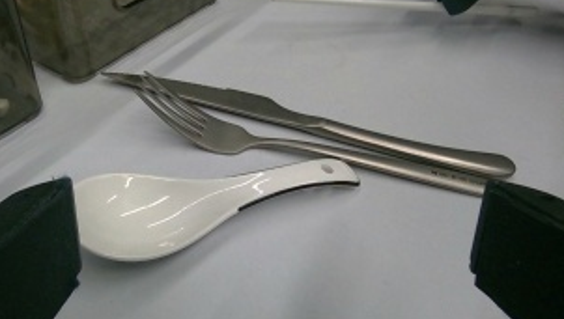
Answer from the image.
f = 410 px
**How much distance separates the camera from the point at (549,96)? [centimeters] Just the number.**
30.3

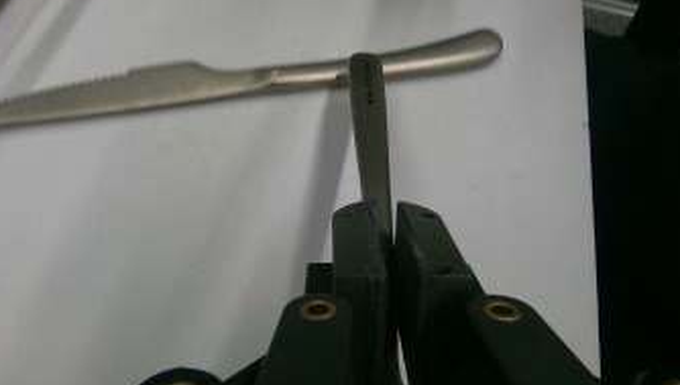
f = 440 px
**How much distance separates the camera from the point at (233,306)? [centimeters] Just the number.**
14.5

